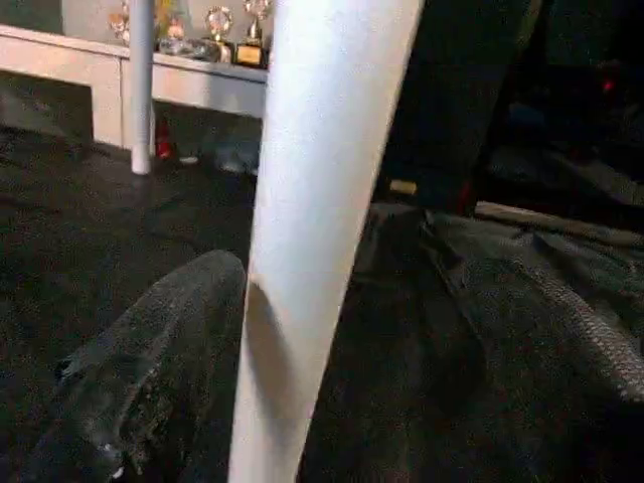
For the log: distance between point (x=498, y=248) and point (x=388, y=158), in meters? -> ~0.295 meters
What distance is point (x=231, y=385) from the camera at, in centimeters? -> About 22.0 centimeters from the camera.
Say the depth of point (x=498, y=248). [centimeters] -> It's about 54.6 centimeters away.
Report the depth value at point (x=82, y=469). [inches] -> 2.0 inches or so.
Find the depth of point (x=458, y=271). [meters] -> That's 0.455 meters.
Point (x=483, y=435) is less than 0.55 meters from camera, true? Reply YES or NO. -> YES
